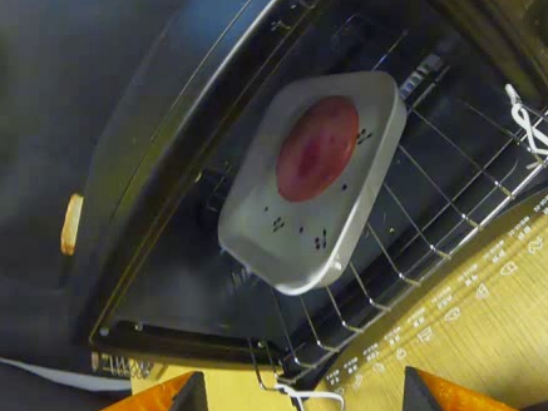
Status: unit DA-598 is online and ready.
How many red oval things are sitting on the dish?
Just one
Distance of the surface at (533, 193) relative to the surface at (519, 332), in cm?
Approximately 8.5cm.
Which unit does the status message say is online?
DA-598
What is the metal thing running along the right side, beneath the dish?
A wire rack
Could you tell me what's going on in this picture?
A pale, rounded-corner dish holding a red oval object sits on a wire rack inside an open dark appliance, with orange-tipped gripper fingers at the bottom edge.
what depth is the surface at (305, 358) at
Measure in cm.
Approximately 24.1cm.
closest to cam between the surface at (534, 300) and the surface at (279, 345)?
The surface at (534, 300).
Which sits further from the lens, the surface at (533, 193) or the white square plate at (319, 179)?
The white square plate at (319, 179).
